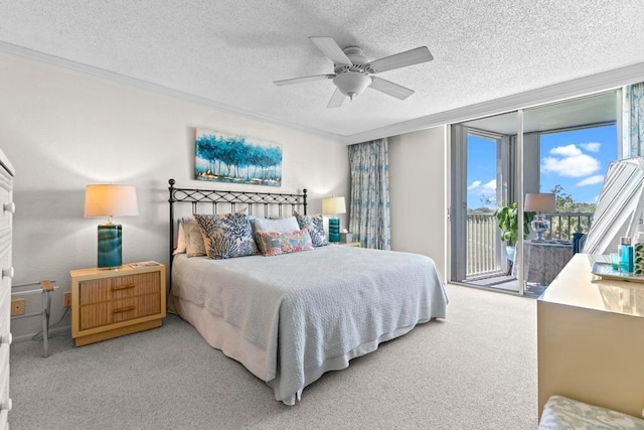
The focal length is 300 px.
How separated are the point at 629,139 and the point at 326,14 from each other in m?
3.36

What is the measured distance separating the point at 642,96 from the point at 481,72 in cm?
165

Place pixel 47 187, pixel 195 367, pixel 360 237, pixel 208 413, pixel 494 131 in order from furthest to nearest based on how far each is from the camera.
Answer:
pixel 360 237
pixel 494 131
pixel 47 187
pixel 195 367
pixel 208 413

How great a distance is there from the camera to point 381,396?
5.98ft

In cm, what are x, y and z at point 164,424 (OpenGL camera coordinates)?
(-83, -111, -158)

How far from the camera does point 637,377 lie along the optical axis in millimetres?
856

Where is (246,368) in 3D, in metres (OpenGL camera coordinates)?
(-0.54, -1.08, -2.11)

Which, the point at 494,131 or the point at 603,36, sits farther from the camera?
the point at 494,131

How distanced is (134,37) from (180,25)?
1.51 feet

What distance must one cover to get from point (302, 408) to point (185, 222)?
7.68ft

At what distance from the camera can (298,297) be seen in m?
1.83

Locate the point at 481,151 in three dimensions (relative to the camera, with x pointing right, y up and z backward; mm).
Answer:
(2428, 965, -4562)

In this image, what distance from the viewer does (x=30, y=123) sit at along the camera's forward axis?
2.61 m

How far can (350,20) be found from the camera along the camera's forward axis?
2.14 metres

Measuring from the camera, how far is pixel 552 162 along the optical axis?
12.3ft

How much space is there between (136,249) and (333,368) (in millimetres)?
2432

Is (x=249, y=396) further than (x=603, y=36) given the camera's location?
No

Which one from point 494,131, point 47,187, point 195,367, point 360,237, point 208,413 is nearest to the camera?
point 208,413

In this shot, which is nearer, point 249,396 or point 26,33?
point 249,396

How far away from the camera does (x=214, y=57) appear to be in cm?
266

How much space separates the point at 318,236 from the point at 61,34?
3.00m

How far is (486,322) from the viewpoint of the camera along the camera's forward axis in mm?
2965

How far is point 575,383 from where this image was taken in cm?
96
